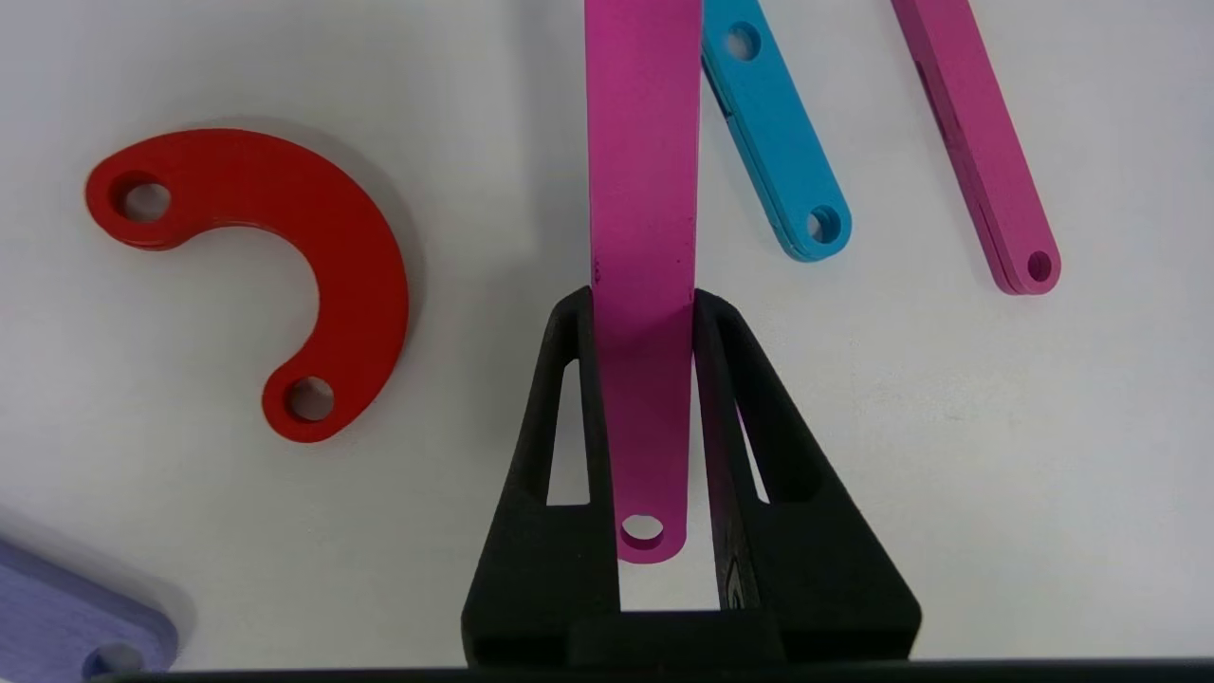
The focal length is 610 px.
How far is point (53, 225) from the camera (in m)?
0.12
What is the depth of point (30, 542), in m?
0.12
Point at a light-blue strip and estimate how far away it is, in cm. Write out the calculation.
Pixel: (773, 141)
Endpoints: (734, 143), (805, 112)
Apparent span = √((805 - 734)² + (143 - 112)²) = 77 px
True span ≈ 1.9 cm
Distance = focal length × true span / apparent span = 610 × 1.9 / 77 = 15.1 cm
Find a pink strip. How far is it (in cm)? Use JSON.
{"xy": [641, 171], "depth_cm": 10.7}
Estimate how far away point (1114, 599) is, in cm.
19.4
